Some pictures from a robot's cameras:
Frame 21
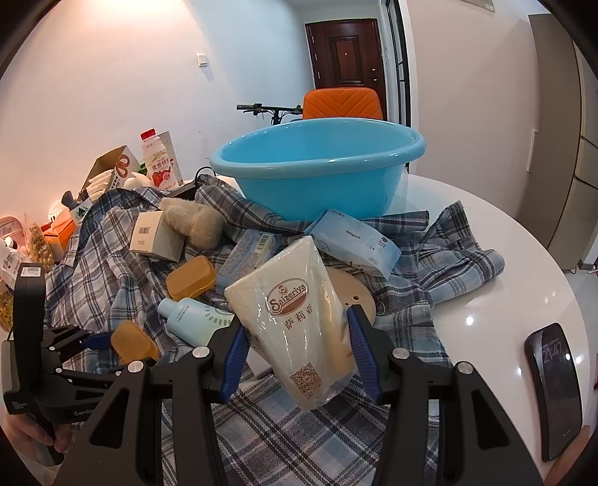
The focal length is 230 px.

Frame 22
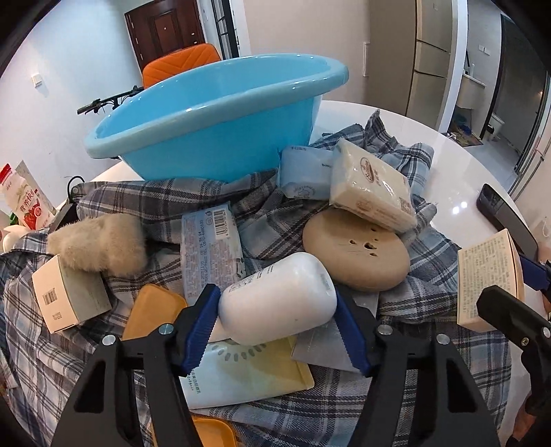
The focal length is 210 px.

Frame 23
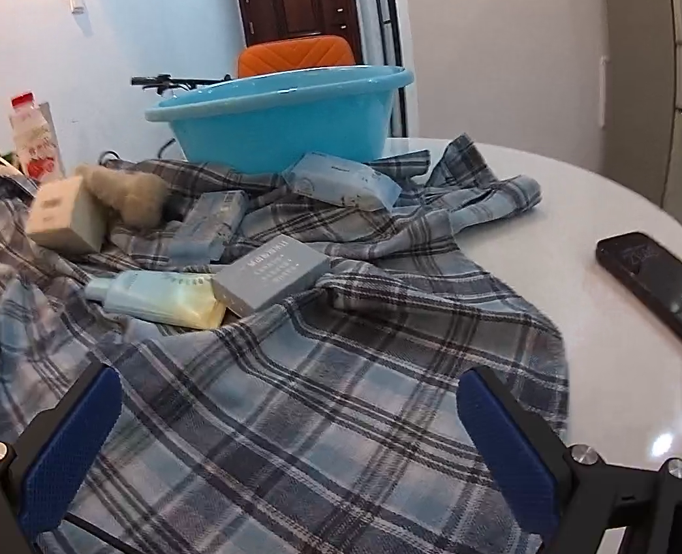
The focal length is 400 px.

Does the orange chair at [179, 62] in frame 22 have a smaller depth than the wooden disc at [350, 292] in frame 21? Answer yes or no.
No
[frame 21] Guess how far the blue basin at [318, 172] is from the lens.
Around 187 millimetres
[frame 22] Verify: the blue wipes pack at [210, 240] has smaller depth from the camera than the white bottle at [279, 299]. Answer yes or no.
No
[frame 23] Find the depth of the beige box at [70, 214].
Around 289 millimetres
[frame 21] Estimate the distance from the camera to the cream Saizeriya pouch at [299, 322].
Around 108 millimetres
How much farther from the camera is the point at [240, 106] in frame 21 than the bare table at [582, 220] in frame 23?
836 millimetres
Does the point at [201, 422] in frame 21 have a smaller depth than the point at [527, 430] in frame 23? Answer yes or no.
Yes
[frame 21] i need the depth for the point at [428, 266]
Around 229 millimetres
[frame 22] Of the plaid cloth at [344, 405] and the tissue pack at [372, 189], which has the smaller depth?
The plaid cloth
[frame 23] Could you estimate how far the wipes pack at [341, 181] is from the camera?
Around 311 millimetres
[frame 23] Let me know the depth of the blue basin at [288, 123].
Around 321 millimetres
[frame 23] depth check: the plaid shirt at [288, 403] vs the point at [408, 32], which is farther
The point at [408, 32]
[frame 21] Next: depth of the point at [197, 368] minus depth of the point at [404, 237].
Around -180 millimetres
